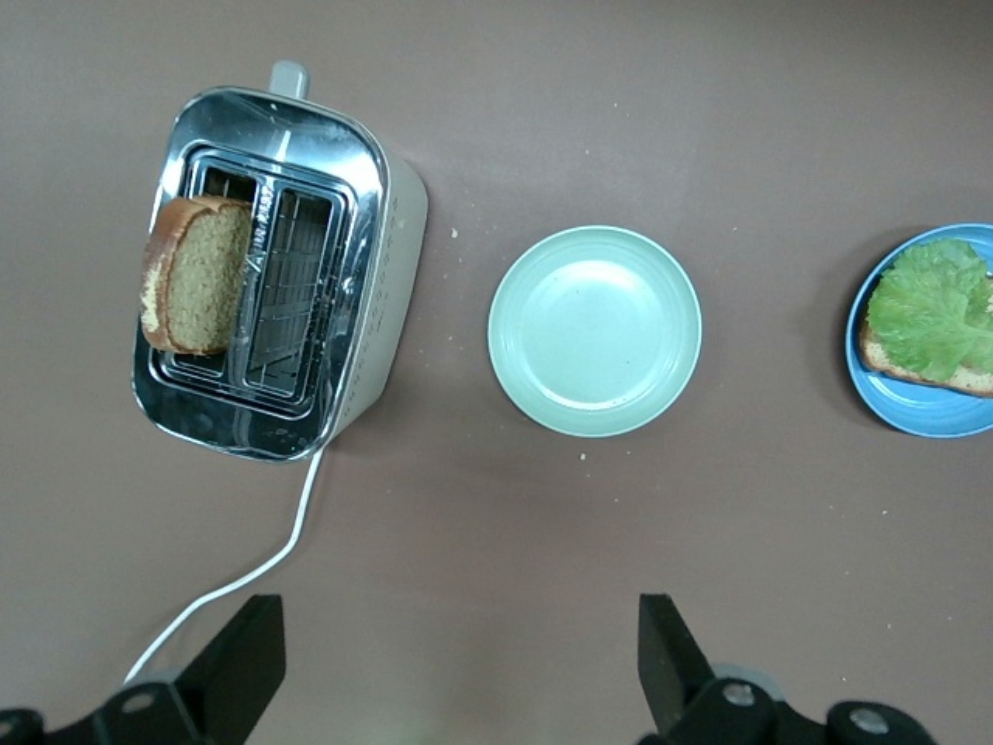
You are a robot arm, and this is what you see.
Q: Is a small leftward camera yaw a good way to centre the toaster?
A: yes
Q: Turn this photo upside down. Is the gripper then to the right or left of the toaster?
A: left
